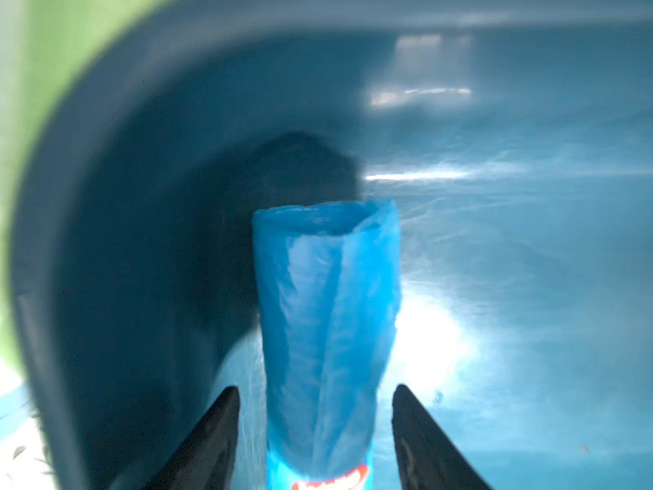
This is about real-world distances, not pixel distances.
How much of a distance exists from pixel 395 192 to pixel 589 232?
7.9cm

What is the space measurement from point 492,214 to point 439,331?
1.99 inches

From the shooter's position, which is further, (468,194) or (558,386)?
(558,386)

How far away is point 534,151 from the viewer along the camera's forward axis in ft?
0.330

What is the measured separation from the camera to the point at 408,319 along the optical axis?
120 mm

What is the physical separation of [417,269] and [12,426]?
0.206 metres

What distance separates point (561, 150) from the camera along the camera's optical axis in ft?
0.331

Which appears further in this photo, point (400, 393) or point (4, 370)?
point (4, 370)

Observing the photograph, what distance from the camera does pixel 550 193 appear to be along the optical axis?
0.350 feet

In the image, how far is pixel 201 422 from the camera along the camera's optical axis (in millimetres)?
75

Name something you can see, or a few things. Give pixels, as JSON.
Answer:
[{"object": "roll", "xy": [325, 318]}]

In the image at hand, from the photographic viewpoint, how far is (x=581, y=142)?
0.332 ft

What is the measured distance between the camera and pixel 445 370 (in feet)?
0.419

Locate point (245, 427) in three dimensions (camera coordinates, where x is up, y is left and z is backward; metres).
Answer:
(-0.079, 0.038, -0.126)

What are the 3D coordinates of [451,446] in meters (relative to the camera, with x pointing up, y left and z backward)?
(-0.047, -0.031, -0.069)

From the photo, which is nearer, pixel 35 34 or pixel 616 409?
pixel 35 34

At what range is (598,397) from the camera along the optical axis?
0.139 meters

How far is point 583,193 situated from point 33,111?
20.5 centimetres
